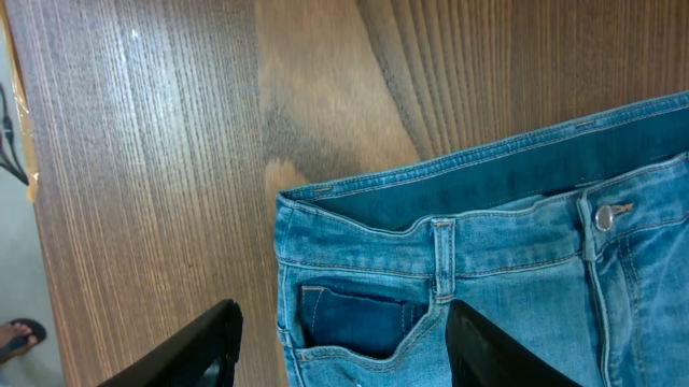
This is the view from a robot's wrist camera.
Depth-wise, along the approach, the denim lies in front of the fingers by 11 centimetres.
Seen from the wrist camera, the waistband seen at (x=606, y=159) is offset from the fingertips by 16 centimetres right.
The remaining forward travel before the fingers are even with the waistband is 13 centimetres.
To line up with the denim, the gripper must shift right.
